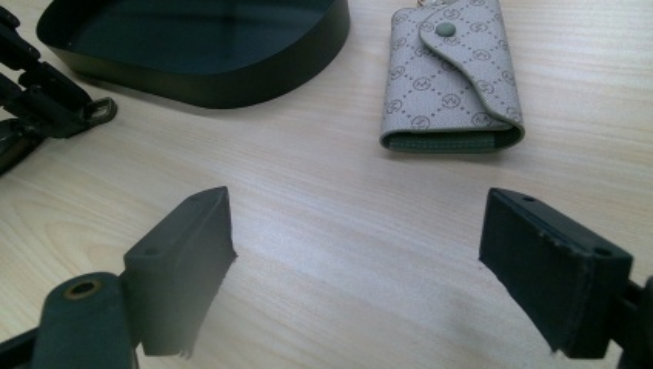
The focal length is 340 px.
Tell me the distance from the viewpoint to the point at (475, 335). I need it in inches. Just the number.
4.9
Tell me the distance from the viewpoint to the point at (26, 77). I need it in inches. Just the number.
8.9
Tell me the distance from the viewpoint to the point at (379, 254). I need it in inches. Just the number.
5.9
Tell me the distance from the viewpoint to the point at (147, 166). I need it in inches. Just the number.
8.2
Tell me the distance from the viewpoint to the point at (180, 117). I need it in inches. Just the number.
9.0
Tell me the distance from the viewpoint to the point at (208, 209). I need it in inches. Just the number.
3.2
